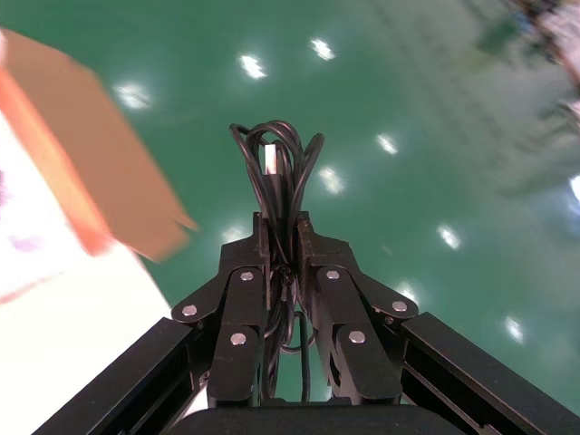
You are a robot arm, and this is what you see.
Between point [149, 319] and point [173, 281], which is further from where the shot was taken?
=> point [173, 281]
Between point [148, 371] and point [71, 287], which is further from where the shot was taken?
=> point [71, 287]
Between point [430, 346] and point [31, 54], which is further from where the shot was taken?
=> point [31, 54]
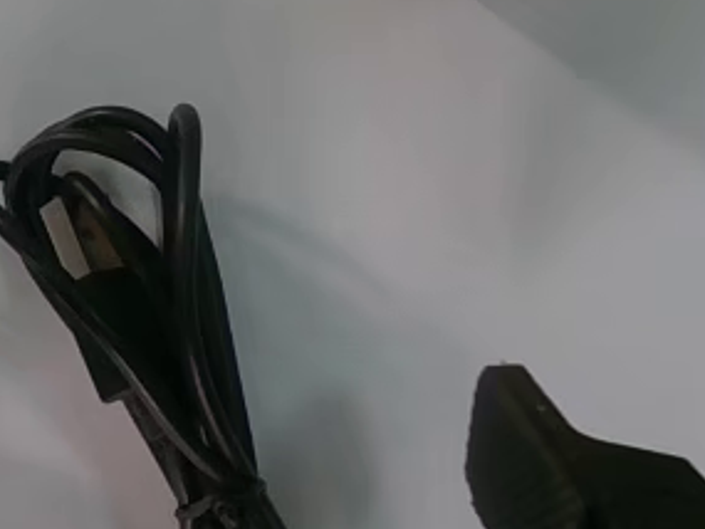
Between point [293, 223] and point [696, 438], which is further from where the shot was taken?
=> point [696, 438]
